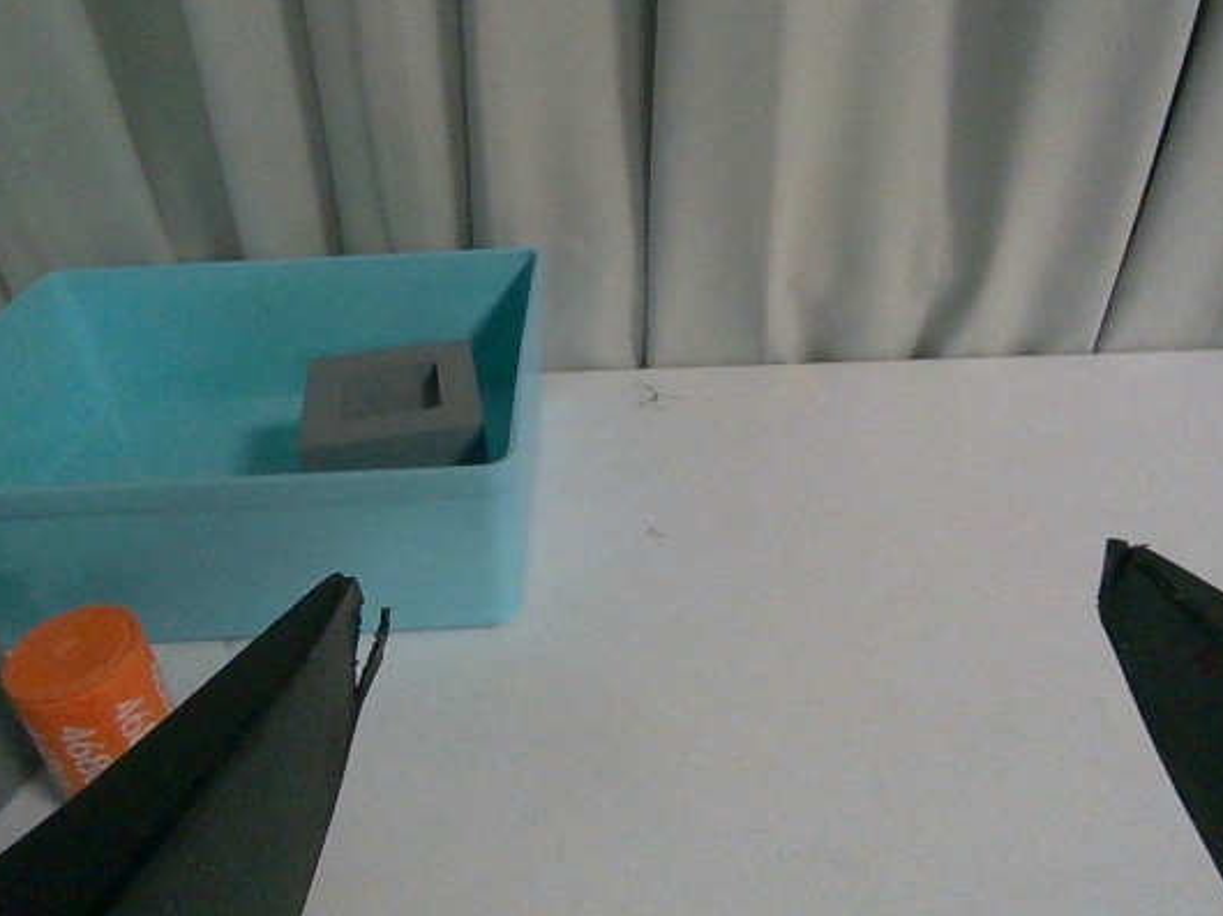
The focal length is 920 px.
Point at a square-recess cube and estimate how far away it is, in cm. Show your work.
Pixel: (386, 409)
Endpoints: (302, 421), (481, 399)
Apparent span = sqrt((481 - 302)^2 + (421 - 399)^2) = 180 px
Real span ≈ 8.9 cm
Depth = focal length * real span / apparent span = 920 * 8.9 / 180 = 45.5 cm
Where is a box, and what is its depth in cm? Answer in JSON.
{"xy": [100, 451], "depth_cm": 59.0}
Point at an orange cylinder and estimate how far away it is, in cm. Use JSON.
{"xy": [84, 686], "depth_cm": 32.3}
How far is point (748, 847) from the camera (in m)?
0.351
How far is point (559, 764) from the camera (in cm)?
38.5
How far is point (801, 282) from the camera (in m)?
0.626
